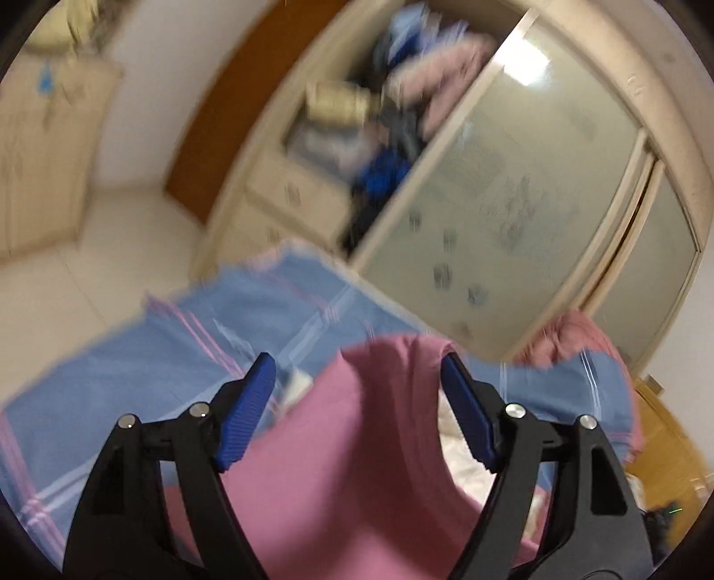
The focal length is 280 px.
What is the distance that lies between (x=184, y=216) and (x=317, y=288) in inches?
56.28

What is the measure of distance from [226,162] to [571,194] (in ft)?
5.919

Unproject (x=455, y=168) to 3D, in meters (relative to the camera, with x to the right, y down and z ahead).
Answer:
(0.340, -0.399, 0.844)

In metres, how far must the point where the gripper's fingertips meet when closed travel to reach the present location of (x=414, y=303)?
0.909

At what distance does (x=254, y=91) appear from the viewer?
1266 mm

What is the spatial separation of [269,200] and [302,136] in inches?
11.54

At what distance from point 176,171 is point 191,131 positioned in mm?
298

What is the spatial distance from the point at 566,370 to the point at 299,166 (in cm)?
120.6

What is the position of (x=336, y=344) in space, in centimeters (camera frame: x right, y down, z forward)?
(-3.9, 11.3, 51.0)

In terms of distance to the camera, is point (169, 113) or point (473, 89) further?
point (169, 113)

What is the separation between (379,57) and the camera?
92.1 cm

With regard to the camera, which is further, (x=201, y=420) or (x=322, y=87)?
(x=322, y=87)

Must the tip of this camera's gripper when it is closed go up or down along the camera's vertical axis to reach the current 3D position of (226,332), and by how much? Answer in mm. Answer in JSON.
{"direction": "down", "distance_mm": 34}

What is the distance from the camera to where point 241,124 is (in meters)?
1.340

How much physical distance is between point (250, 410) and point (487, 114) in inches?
41.80

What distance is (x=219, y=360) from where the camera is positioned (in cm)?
32.1

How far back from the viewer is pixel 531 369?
0.773 meters

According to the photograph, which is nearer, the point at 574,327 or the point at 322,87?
the point at 574,327

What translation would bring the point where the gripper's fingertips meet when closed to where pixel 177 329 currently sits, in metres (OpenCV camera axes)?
(-0.246, 0.026, 0.184)

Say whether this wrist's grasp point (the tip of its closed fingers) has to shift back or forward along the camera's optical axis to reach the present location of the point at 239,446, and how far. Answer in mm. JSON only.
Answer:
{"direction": "back", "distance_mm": 61}

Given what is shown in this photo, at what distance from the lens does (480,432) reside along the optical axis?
2.72 inches

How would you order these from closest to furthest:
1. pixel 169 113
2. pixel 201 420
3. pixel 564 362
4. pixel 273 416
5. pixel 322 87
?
pixel 201 420 → pixel 273 416 → pixel 564 362 → pixel 322 87 → pixel 169 113

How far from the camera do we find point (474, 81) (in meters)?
0.722

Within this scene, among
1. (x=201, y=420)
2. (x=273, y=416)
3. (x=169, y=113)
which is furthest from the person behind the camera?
(x=169, y=113)

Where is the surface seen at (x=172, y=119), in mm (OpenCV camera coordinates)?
(-1197, -1070, 1230)

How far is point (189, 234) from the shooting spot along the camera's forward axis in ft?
4.646

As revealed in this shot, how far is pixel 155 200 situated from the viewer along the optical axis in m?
1.447
